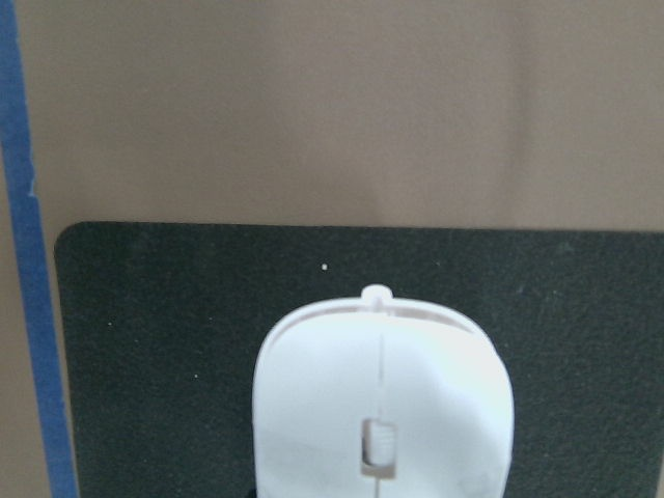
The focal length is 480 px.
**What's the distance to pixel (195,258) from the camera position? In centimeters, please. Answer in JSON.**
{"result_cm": 15.8}

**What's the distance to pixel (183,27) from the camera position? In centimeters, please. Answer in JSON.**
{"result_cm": 14.3}

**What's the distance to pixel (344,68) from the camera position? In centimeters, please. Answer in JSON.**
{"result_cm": 14.4}

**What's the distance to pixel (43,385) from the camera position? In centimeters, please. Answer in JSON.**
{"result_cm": 16.9}

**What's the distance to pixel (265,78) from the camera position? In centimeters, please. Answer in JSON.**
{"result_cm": 14.5}

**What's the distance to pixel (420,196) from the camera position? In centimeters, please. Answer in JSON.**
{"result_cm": 15.2}

